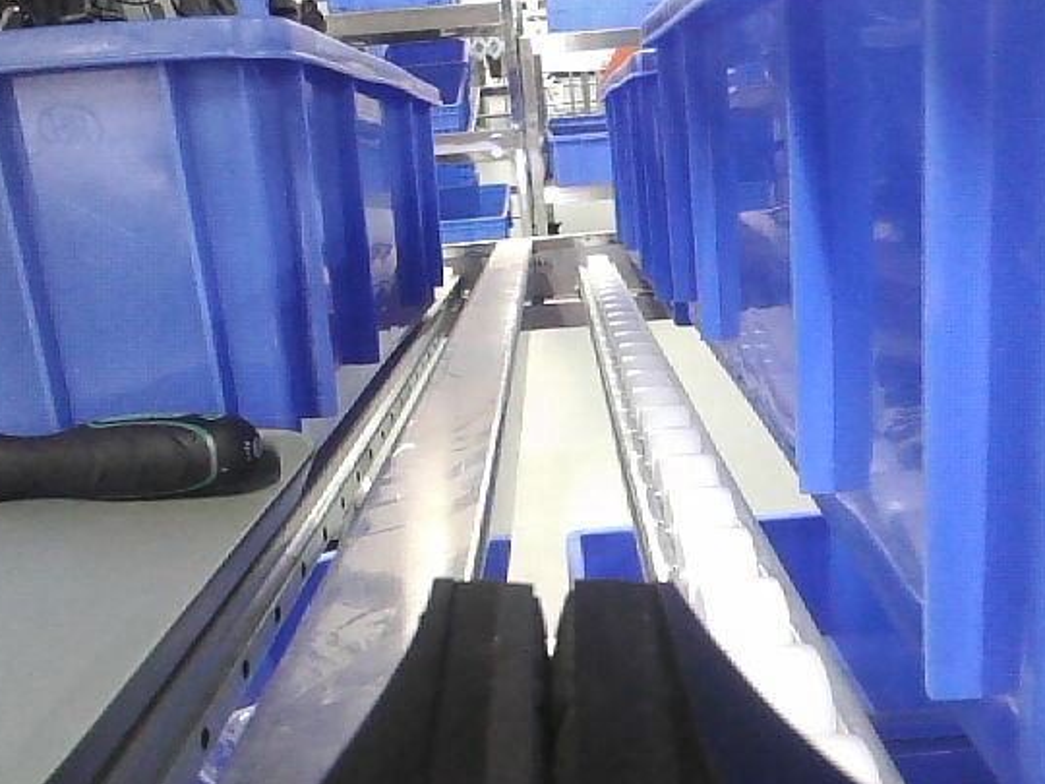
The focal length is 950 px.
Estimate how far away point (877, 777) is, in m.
0.209
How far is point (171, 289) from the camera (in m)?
0.364
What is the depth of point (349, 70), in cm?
41.9
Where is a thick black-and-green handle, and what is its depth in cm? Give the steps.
Pixel: (117, 459)
Edge pixels: (116, 420), (120, 501)
Size in the image = √((120 − 116)² + (501 − 420)²) = 81 px
Real size ≈ 3.1 cm
Depth = focal length × real size / size in the image = 950 × 3.1 / 81 = 36.4 cm
